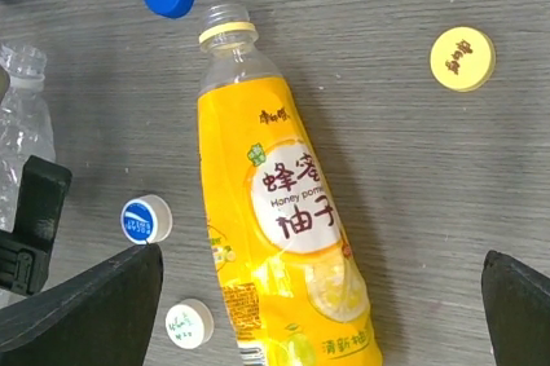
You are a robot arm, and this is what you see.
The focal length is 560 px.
**Using top-left origin pixel coordinates, which of the yellow bottle at (286,267) or the white cap at (190,325) has the minimum vertical coordinate?**
the yellow bottle

**Pushed sideways the long way to the frame's border, which border does the white cap at (190,325) hit, right or left?**
right

**Which way would a fan aimed from the white cap at (190,325) at the yellow bottle at (286,267) push the air, right or left as seen by the camera?**
right

**Which has less clearance from the photo's top edge, the white cap at (190,325) or the yellow bottle at (286,267)?**
the yellow bottle

